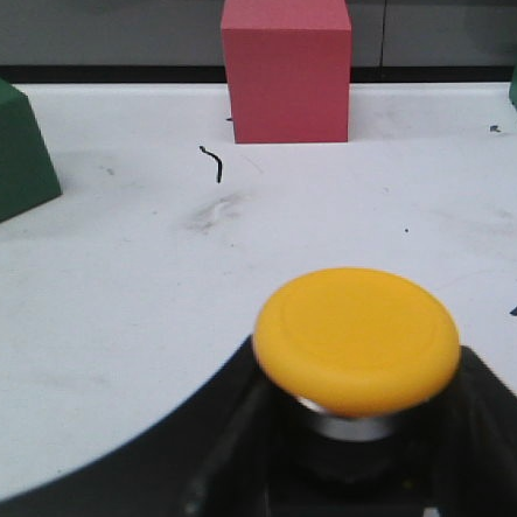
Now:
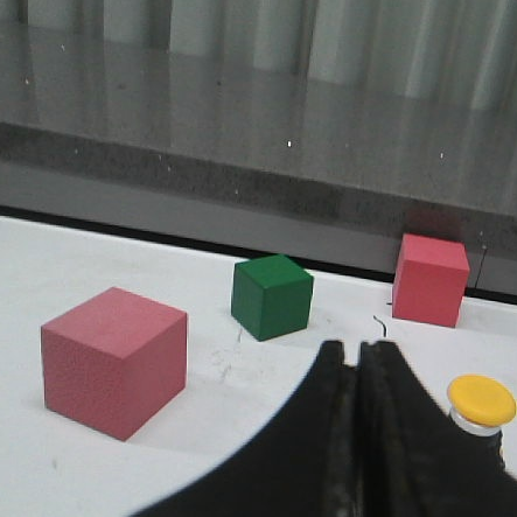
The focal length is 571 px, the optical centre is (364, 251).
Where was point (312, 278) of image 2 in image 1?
[22, 96]
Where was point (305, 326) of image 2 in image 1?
[58, 191]
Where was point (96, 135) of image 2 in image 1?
out of view
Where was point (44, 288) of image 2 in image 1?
out of view
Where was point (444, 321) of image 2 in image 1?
[327, 133]
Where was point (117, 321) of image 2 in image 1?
out of view
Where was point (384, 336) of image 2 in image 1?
[218, 182]
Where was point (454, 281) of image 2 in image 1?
[329, 57]
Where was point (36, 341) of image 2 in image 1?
out of view
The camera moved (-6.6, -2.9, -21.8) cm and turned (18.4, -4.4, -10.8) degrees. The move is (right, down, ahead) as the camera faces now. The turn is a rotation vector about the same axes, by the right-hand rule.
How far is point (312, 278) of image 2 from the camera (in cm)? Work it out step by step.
Match in image 1: (22, 96)
Lens distortion: small
Without the rotation = (22, 96) rotated by (-18.4, 4.4, 10.8) degrees = (109, 233)
Parallax in x = 109 - 312 = -203 px
Pixels from centre = 109 - 364 = -255 px
Depth = (focal length * move right - pixels from centre * move ahead) / parallax = (571 * (-6.6) - (-255) * (-21.8)) / (-203) = (-3768.6 - 5559) / (-203) = -9327.6 / (-203) = 45.9 cm
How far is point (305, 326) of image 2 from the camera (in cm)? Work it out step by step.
Match in image 1: (58, 191)
Lens distortion: small
Without the rotation = (58, 191) rotated by (-18.4, 4.4, 10.8) degrees = (111, 323)
Parallax in x = 111 - 305 = -194 px
Pixels from centre = 111 - 364 = -253 px
Depth = (focal length * move right - pixels from centre * move ahead) / parallax = (571 * (-6.6) - (-253) * (-21.8)) / (-194) = (-3768.6 - 5515.4) / (-194) = -9284 / (-194) = 47.9 cm
